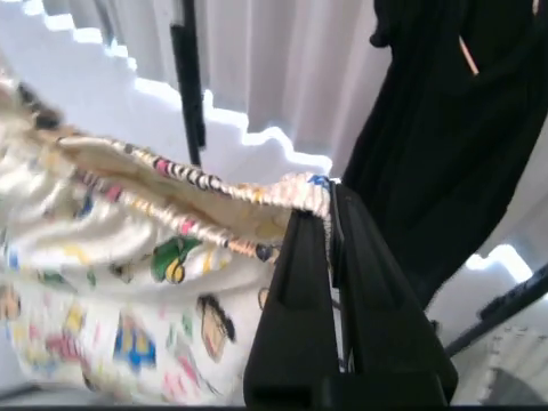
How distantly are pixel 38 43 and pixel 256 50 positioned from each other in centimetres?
108.5

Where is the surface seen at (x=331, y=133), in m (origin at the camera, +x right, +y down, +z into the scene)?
(0.223, -0.278, 1.405)

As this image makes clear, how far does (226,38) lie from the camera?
1384mm

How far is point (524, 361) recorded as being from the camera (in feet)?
2.298

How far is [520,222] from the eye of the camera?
1190 mm

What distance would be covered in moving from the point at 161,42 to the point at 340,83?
0.814 m

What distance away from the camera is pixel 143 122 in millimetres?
1513

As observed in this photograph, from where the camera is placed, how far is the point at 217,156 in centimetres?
145.6

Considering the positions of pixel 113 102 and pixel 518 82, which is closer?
pixel 518 82

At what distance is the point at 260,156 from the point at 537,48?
1197 millimetres

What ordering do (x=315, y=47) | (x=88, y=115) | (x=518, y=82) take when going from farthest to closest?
(x=88, y=115) > (x=315, y=47) > (x=518, y=82)

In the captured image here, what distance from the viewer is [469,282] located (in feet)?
3.948

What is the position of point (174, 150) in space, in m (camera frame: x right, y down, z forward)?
(-0.382, -0.214, 1.448)

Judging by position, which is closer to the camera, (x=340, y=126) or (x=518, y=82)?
(x=518, y=82)

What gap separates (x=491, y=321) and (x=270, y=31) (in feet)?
3.548

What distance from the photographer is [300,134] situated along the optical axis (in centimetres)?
149.0

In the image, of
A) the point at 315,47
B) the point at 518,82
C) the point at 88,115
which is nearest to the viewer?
the point at 518,82

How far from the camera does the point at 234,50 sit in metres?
1.406

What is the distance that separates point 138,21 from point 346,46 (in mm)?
963

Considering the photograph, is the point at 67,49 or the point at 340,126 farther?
the point at 67,49

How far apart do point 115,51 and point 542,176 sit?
5.842 ft

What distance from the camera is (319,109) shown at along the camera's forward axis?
1.356 meters

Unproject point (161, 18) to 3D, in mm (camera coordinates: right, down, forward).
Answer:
(-442, -738, 1475)
